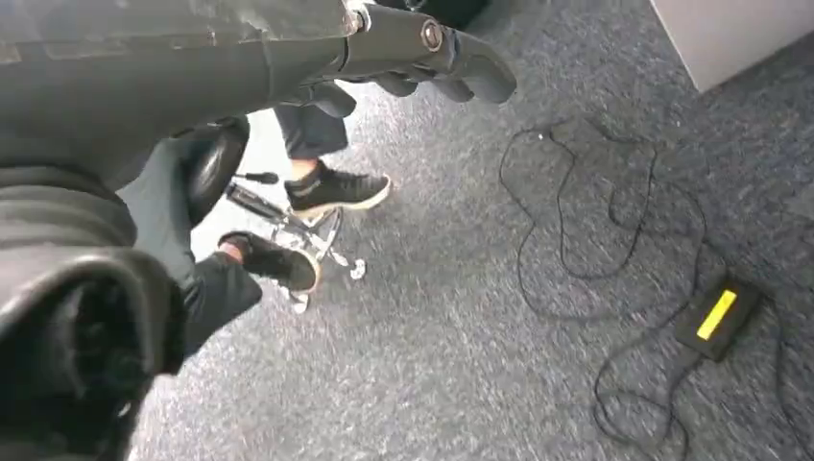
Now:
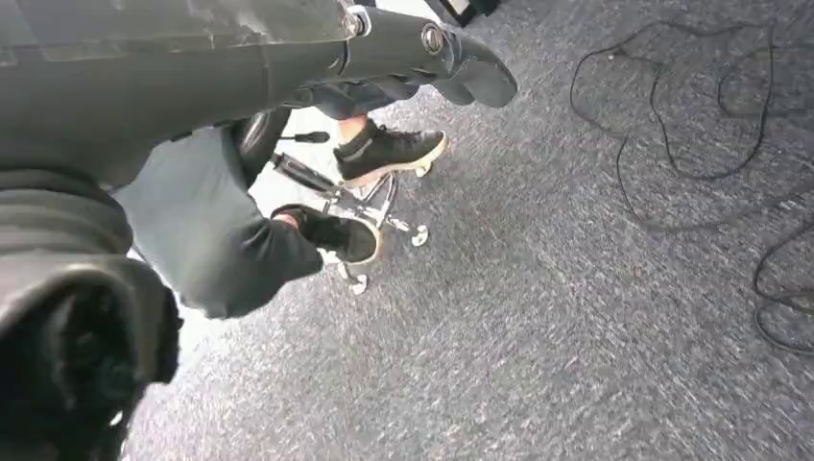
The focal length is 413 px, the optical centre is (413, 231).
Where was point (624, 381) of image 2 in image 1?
[493, 440]
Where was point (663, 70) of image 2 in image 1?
[577, 163]
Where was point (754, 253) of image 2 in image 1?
[605, 352]
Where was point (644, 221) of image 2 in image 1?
[535, 303]
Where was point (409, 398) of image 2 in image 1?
[328, 420]
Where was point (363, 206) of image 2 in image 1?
[310, 233]
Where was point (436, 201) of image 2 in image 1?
[377, 237]
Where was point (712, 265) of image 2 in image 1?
[574, 355]
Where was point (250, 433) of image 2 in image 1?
[188, 427]
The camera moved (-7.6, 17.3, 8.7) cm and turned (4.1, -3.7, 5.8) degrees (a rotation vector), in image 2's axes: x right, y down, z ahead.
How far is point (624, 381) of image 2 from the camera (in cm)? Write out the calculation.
Match in image 1: (493, 440)
Lens distortion: small
Corrected for the turn = (493, 440) rotated by (-4.1, 3.7, -5.8) degrees = (548, 471)
Shift in y = 471 - 381 = 90 px
Pixels from centre = 471 - 231 = 240 px
Depth = (focal length * move down - pixels from centre * move ahead) / shift = (413 * 17.3 - 240 * 8.7) / 90 = (7144.9 - 2088) / 90 = 5056.9 / 90 = 56.2 cm
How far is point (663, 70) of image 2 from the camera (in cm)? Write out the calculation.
Match in image 1: (577, 163)
Lens distortion: small
Corrected for the turn = (577, 163) rotated by (-4.1, 3.7, -5.8) degrees = (600, 174)
Shift in y = 174 - 70 = 104 px
Pixels from centre = 174 - 231 = -57 px
Depth = (focal length * move down - pixels from centre * move ahead) / shift = (413 * 17.3 - (-57) * 8.7) / 104 = (7144.9 - (-495.9)) / 104 = 7640.8 / 104 = 73.5 cm
